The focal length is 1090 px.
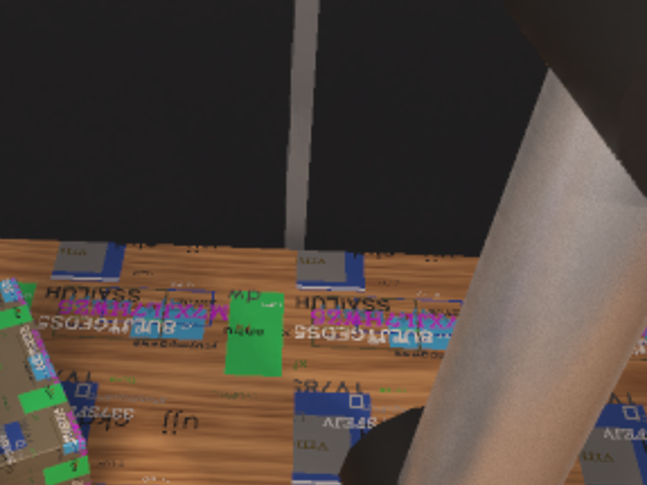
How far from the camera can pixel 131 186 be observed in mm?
2365

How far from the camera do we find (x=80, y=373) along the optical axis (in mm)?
825

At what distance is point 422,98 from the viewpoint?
106.40 inches

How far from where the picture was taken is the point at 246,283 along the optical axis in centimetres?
91.7

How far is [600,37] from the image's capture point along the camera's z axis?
383mm

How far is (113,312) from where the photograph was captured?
880 millimetres
